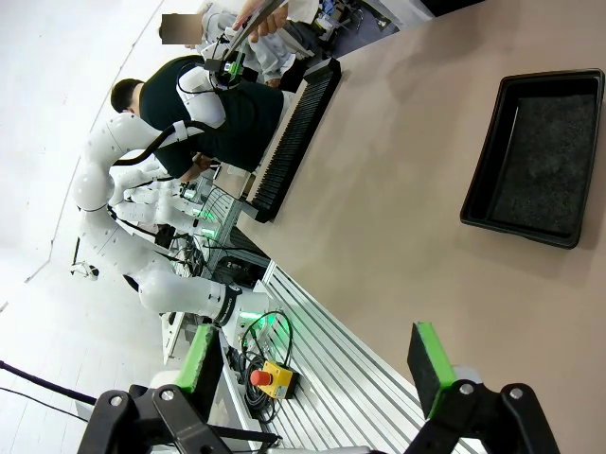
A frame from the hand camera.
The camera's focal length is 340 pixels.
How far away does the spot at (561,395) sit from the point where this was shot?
196 millimetres

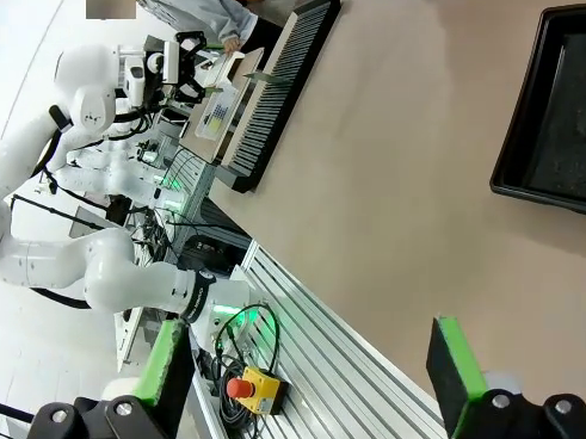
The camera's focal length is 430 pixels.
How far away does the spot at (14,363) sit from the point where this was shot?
3090 millimetres

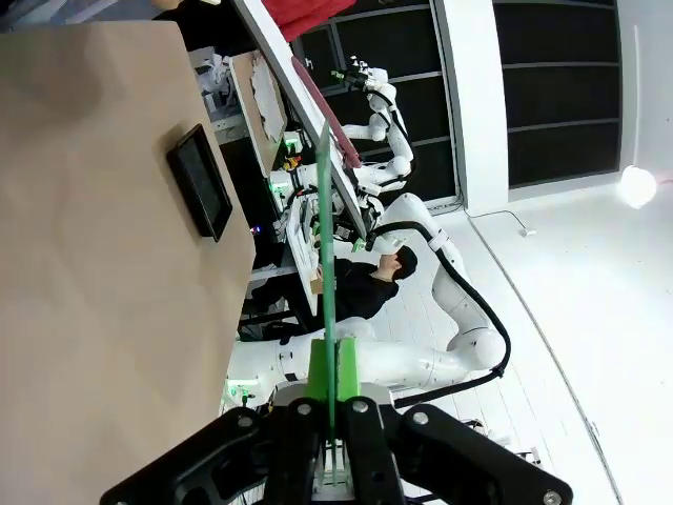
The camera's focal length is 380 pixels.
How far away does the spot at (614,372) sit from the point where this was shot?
2489 millimetres

